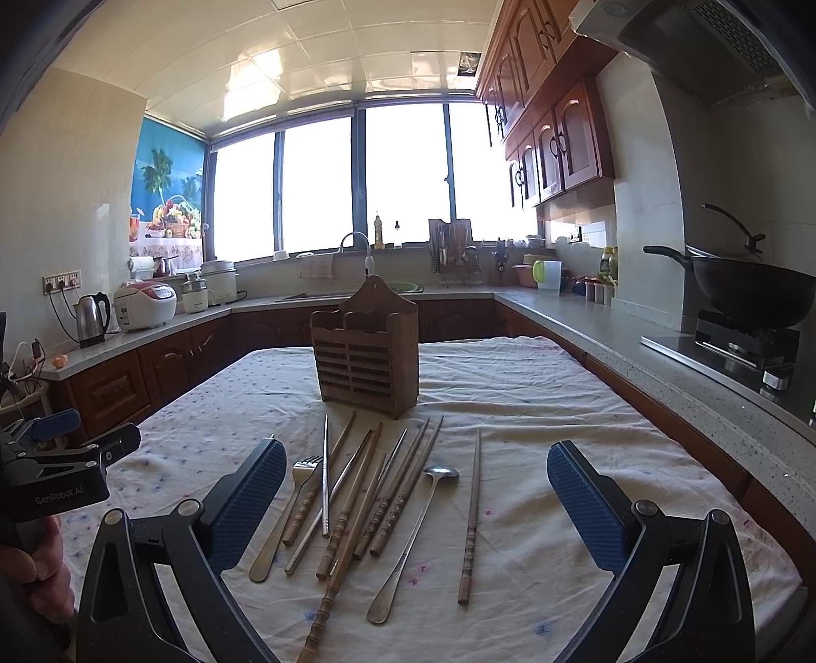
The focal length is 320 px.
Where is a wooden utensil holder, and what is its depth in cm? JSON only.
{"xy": [366, 343], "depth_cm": 40.4}
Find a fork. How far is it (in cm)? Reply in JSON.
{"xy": [304, 468], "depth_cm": 28.1}
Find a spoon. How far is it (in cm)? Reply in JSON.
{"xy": [381, 606], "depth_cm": 14.9}
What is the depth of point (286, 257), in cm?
208.9
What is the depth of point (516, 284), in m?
1.865
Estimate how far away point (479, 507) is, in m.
0.241
